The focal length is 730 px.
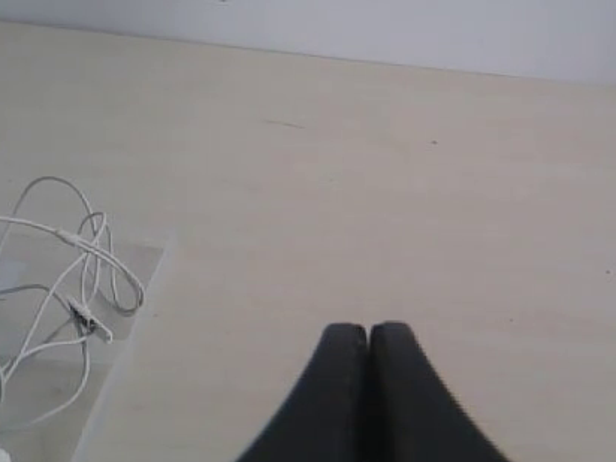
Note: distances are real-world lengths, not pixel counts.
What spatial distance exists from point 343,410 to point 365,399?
0.033 ft

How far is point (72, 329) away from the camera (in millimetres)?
380

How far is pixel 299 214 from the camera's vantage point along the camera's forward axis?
471mm

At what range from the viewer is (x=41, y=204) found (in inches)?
18.26

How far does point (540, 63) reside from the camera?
0.671 metres

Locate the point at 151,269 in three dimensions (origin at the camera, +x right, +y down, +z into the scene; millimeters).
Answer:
(-86, 21, 420)

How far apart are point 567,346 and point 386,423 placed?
0.329m

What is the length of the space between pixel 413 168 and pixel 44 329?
0.270 meters

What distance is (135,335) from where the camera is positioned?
1.240ft

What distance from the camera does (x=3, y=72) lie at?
0.605 meters

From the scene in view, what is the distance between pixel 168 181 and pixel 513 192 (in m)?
0.238

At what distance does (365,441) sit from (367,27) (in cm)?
60.0

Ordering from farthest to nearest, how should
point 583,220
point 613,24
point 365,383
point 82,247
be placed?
point 613,24, point 583,220, point 82,247, point 365,383

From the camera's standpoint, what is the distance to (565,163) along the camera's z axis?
0.550 metres

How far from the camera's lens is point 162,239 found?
17.36 inches

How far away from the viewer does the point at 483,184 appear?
0.517 meters

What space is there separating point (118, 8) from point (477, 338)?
1.525 ft

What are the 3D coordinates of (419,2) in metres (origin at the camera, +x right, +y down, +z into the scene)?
(0.099, -0.205, 0.642)

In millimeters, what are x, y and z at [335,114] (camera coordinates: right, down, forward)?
(22, -94, 587)

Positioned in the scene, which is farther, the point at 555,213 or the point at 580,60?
the point at 580,60

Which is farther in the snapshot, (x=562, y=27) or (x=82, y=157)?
(x=562, y=27)

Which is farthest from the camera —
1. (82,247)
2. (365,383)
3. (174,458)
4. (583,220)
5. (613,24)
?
(613,24)

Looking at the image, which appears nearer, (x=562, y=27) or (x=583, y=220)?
(x=583, y=220)
